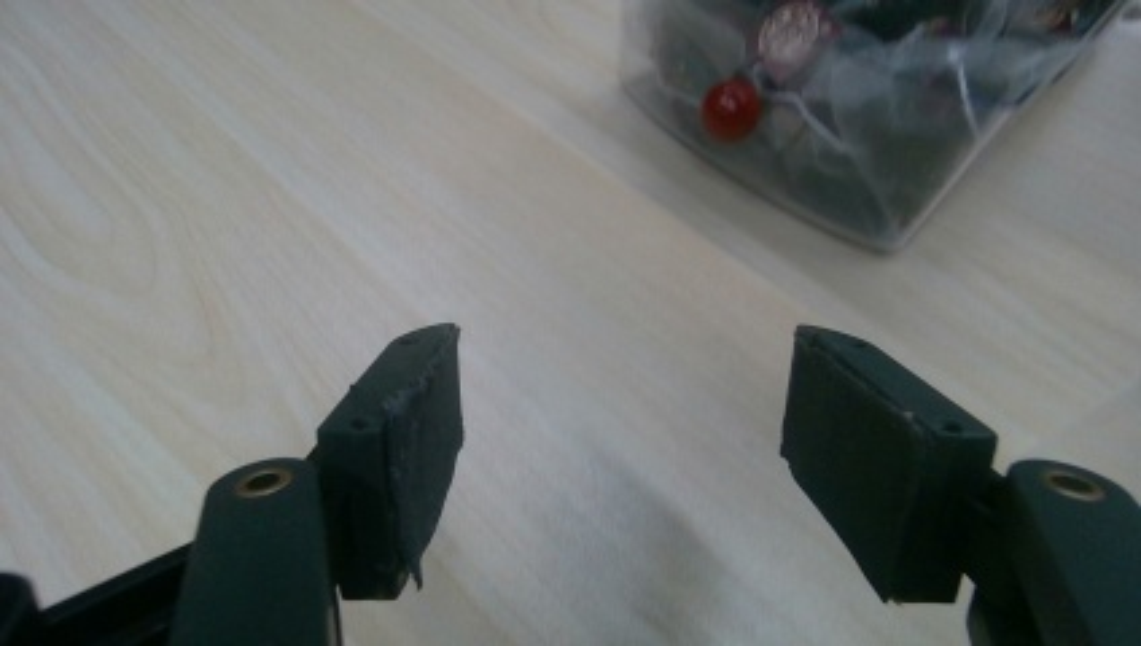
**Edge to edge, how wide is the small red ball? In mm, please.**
16 mm

